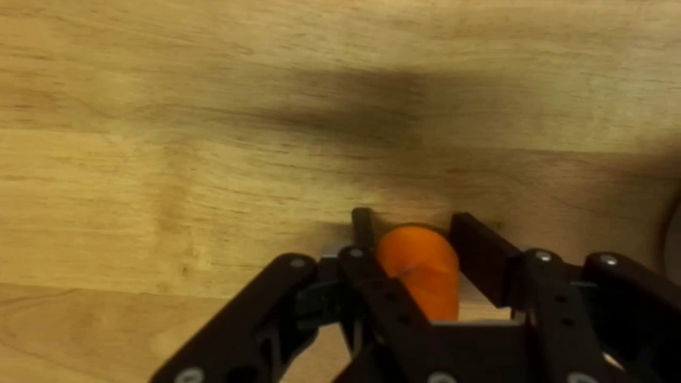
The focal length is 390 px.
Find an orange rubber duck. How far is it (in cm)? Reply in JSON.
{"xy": [418, 255], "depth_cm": 14.9}
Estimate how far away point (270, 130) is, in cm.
16.3
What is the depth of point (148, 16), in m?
0.15
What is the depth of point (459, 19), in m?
0.14
